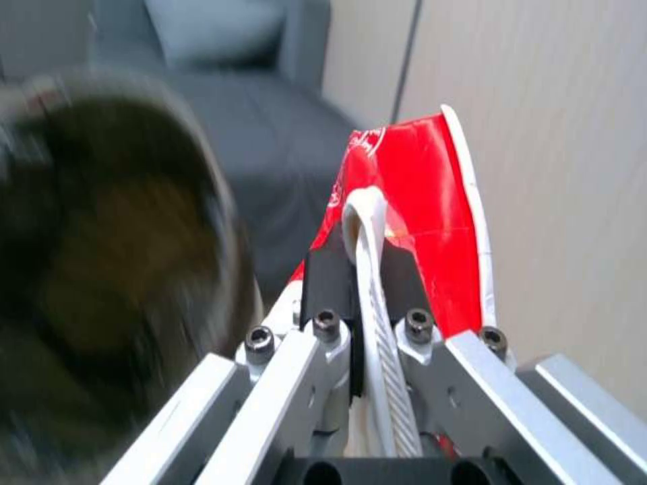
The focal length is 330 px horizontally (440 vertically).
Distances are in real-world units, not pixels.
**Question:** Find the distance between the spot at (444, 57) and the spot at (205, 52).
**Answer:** 0.83 meters.

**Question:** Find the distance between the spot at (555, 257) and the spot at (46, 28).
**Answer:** 2.13 meters.

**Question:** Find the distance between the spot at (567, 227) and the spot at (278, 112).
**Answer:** 0.75 meters.

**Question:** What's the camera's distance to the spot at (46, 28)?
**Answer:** 1.54 meters.

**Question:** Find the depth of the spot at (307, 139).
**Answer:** 0.87 meters.

